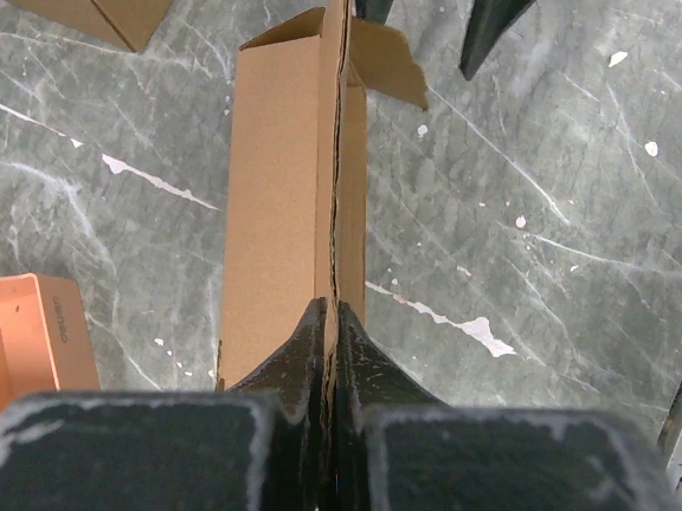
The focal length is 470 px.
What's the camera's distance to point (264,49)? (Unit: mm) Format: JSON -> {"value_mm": 251}
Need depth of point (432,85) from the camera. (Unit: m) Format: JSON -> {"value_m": 0.338}
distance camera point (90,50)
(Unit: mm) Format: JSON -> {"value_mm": 358}
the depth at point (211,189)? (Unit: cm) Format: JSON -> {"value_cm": 33.5}
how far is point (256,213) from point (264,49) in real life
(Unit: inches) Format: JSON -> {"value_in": 3.6}
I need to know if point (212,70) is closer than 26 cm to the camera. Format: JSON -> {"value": false}
